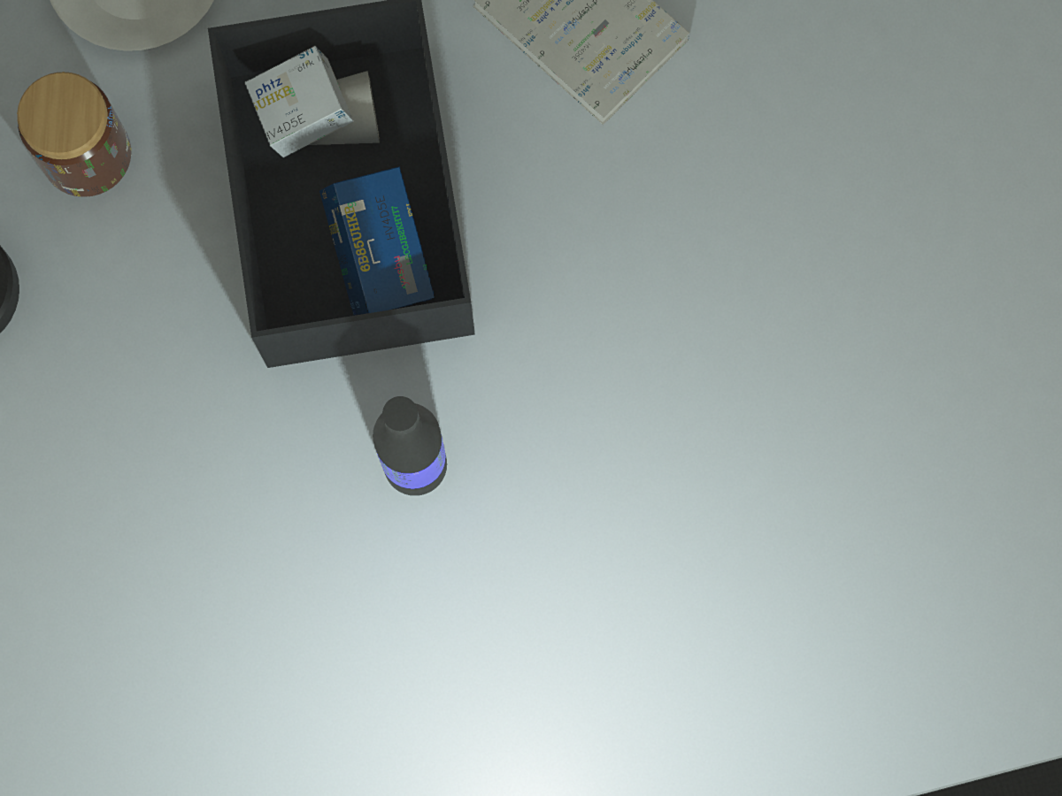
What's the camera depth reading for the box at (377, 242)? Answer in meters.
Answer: 2.03
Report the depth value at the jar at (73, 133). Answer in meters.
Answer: 2.03
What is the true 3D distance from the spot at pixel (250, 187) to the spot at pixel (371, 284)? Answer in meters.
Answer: 0.20
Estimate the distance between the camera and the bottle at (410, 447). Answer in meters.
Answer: 1.92
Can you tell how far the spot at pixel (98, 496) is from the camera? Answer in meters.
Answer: 2.08
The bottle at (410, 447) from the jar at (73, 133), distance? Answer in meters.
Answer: 0.44
